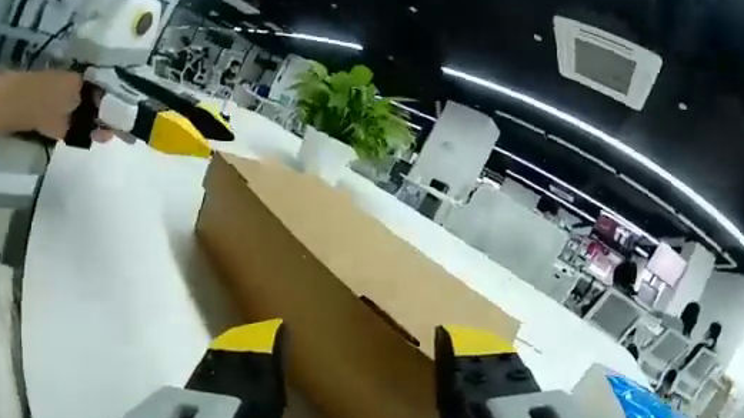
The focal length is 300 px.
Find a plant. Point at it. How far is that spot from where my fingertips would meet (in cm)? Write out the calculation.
Where the fingertips would meet: pixel (377, 315), depth ~ 12.8 cm
Plant: pixel (339, 102), depth ~ 72.3 cm
Ahead = object depth - fingertip depth = 72.3 - 12.8 = 59.5 cm
Right of the fingertips ~ -4.5 cm
Down from the fingertips ~ -28.2 cm
Distance = sqrt(ahead**2 + right**2 + down**2) = sqrt(59.5**2 + (-4.5)**2 + (-28.2)**2) = 66.0 cm
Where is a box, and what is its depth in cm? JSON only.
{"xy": [302, 257], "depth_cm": 17.8}
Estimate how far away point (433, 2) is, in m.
2.628
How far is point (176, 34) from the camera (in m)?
4.313
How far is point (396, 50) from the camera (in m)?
4.355
